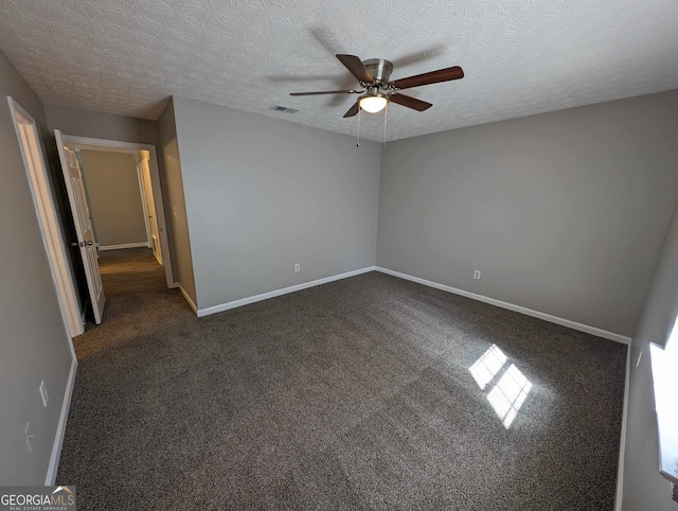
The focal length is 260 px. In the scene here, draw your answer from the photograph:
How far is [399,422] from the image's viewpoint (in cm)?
180

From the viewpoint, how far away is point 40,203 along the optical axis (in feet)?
7.74

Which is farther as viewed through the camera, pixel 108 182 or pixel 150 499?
pixel 108 182

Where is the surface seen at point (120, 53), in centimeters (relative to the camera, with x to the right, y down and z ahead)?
(-151, -139, 182)

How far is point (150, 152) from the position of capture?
3621mm

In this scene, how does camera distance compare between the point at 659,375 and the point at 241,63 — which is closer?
the point at 659,375

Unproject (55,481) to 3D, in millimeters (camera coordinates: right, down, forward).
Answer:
(-1487, 1187, 1388)

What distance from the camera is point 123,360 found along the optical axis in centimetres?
237

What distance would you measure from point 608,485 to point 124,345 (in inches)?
148

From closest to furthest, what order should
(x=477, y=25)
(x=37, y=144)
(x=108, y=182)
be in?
1. (x=477, y=25)
2. (x=37, y=144)
3. (x=108, y=182)

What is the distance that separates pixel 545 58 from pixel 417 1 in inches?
44.2

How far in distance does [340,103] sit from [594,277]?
130 inches

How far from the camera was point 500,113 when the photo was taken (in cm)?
301

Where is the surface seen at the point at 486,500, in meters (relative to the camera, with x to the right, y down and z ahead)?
(0.75, 1.25, 1.34)

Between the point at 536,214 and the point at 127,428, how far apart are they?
431 cm

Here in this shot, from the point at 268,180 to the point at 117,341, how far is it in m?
2.41

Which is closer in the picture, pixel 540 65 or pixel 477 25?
pixel 477 25

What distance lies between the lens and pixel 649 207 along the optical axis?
2.50 metres

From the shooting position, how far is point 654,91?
2324mm

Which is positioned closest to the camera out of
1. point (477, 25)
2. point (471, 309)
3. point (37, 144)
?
point (477, 25)

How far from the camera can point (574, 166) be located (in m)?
2.86

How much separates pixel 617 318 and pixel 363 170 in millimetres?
3758

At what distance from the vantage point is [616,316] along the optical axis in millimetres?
2783
